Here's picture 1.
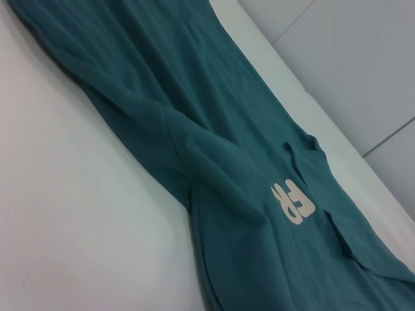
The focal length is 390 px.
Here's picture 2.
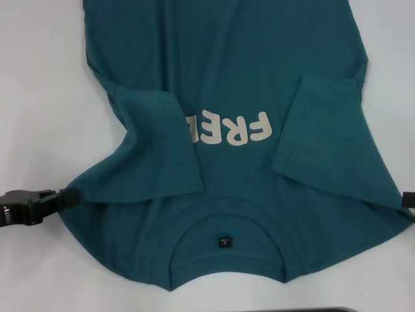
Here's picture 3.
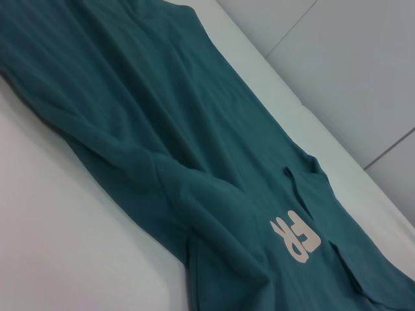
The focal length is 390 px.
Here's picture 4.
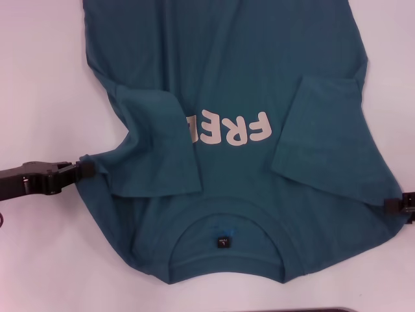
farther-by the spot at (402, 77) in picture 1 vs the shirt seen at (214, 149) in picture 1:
0.59 m
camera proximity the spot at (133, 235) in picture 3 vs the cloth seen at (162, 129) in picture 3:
the spot at (133, 235) in picture 3
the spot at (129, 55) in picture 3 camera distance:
0.44 m
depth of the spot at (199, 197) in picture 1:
0.29 m
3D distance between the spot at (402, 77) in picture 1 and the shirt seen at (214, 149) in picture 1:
0.75 m
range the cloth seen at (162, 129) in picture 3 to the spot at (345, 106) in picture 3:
0.69 m
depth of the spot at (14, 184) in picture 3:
0.22 m
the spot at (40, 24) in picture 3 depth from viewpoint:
0.36 m
